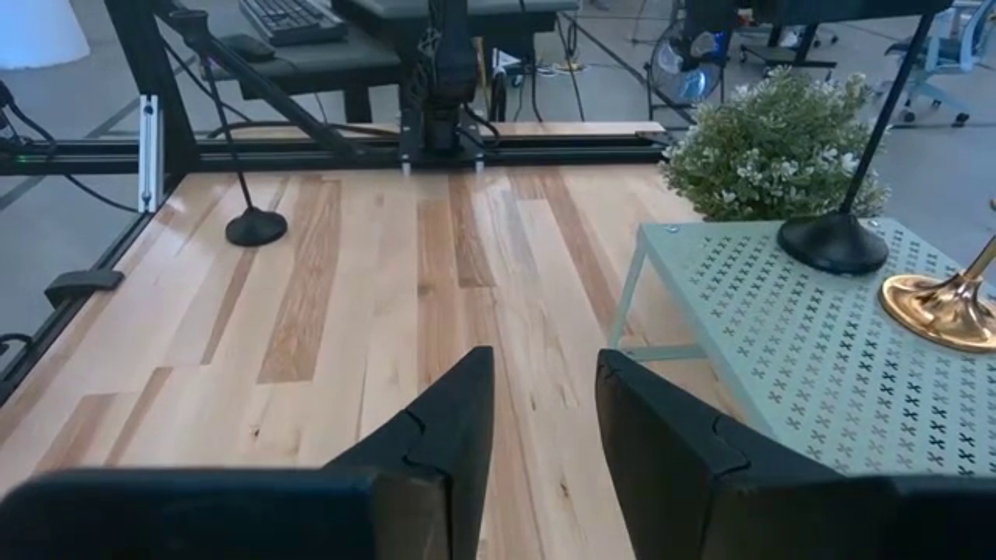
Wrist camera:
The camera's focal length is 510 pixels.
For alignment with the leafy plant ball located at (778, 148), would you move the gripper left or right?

The answer is right.

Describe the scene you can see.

Your gripper is open above a wooden tabletop made of light and darker planks. A pale green perforated metal stand is on the right with round-based stands on it, and a bushy plant is behind it. Beyond the table's black frame are a keyboard, cables, a fan and a blue chair on a grey floor.

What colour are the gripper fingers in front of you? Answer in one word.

Black

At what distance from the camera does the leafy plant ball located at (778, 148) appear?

Estimated at 42.3 centimeters.

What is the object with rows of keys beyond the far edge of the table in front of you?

A computer keyboard

